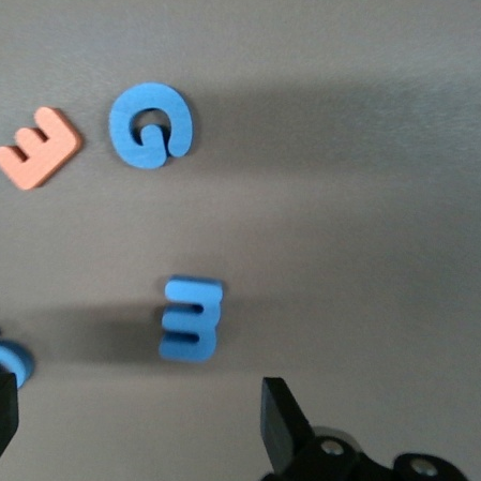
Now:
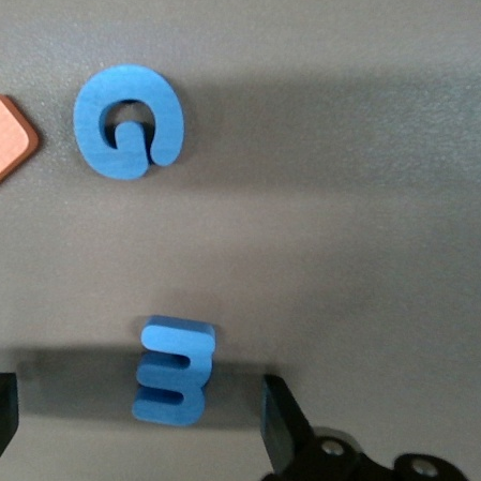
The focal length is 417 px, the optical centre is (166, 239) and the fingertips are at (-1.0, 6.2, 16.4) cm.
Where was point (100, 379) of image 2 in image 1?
[132, 328]
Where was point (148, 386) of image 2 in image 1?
[171, 330]
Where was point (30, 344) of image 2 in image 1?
[76, 303]
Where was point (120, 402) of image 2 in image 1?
[149, 345]
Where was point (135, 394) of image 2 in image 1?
[161, 338]
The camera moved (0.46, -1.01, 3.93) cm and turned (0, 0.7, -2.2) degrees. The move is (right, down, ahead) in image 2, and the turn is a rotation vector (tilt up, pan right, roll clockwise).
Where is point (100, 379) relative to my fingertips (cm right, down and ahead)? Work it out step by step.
Same point in image 1: (132, 328)
Lens distortion: small
With the camera's turn undone = (132, 328) rotated by (0, -0.7, 2.2) degrees = (123, 327)
Parallax in y = 327 - 379 = -52 px
Pixels from centre = 327 - 239 = 88 px
Depth = (focal length * move down - pixels from centre * move ahead) / parallax = (417 * (-1.01) - 88 * 3.93) / (-52) = (-421.17 - 345.84) / (-52) = -767.01 / (-52) = 14.8 cm
Right of the camera = (x - centre x) * depth / focal length = (100 - 166) * 14.8 / 417 = -2.3 cm
Down from the camera = (y - centre y) * depth / focal length = (379 - 239) * 14.8 / 417 = 5.0 cm
Offset = (right, down, depth) - fingertips = (-2.3, 5.0, 14.8) - (-1.0, 6.2, 16.4) = (-1.3, -1.2, -1.6) cm
Between the fingers? maybe
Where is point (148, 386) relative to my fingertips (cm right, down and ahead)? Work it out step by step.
Same point in image 1: (171, 330)
Lens distortion: small
With the camera's turn undone = (171, 330) rotated by (0, -0.7, 2.2) degrees = (162, 330)
Parallax in y = 330 - 386 = -56 px
Pixels from centre = 330 - 239 = 91 px
Depth = (focal length * move down - pixels from centre * move ahead) / parallax = (417 * (-1.01) - 91 * 3.93) / (-56) = (-421.17 - 357.63) / (-56) = -778.8 / (-56) = 13.9 cm
Right of the camera = (x - centre x) * depth / focal length = (148 - 166) * 13.9 / 417 = -0.6 cm
Down from the camera = (y - centre y) * depth / focal length = (386 - 239) * 13.9 / 417 = 4.9 cm
Offset = (right, down, depth) - fingertips = (-0.6, 4.9, 13.9) - (-1.0, 6.2, 16.4) = (0.4, -1.3, -2.5) cm
Between the fingers? maybe
